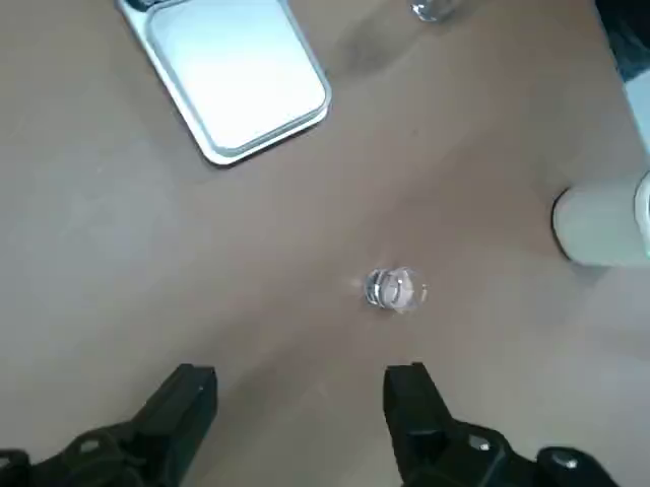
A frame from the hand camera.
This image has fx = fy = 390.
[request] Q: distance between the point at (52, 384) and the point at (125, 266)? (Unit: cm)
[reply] ~11.6 cm
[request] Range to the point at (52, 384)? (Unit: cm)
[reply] Its depth is about 33.8 cm.
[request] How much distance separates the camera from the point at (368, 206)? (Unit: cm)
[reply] Somewhere near 47.7 cm.
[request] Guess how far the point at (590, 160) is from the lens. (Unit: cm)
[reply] 66.5 cm or so.
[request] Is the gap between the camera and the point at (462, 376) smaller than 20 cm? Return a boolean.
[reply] false
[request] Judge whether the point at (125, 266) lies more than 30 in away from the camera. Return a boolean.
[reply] false
